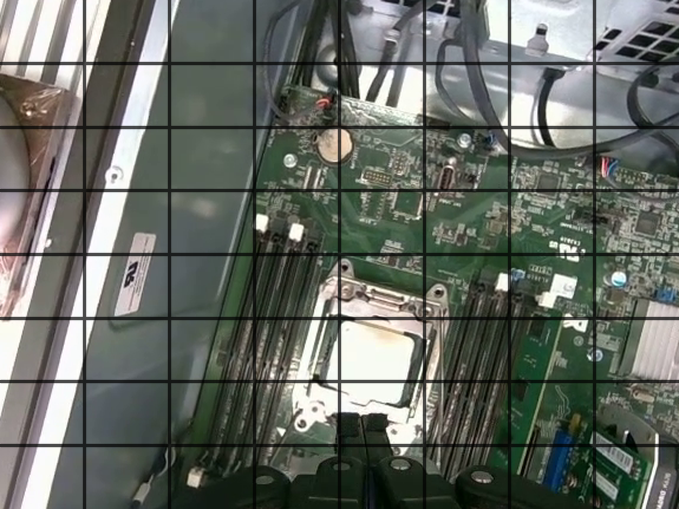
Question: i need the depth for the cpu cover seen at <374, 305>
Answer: 26.4 cm

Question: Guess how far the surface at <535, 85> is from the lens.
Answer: 27.8 cm

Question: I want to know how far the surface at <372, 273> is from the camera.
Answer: 26.9 cm

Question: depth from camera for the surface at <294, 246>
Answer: 26.5 cm

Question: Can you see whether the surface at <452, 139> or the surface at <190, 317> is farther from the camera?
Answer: the surface at <452, 139>

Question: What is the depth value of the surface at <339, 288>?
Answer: 26.5 cm

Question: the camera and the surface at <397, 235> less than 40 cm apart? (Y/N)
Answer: Y

